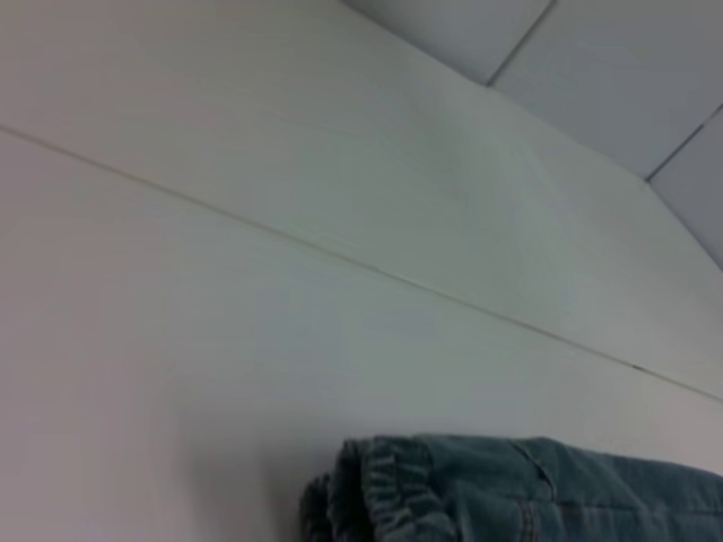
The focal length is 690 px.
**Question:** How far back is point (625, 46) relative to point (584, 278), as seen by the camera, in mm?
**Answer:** 301mm

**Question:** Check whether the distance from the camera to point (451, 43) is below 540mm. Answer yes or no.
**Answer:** No

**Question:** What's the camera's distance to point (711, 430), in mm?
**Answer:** 568mm

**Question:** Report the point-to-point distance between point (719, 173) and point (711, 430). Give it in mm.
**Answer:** 636mm

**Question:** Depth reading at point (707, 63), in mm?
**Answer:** 1006mm

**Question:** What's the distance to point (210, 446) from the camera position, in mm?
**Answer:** 265mm

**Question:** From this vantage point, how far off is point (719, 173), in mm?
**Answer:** 1069mm

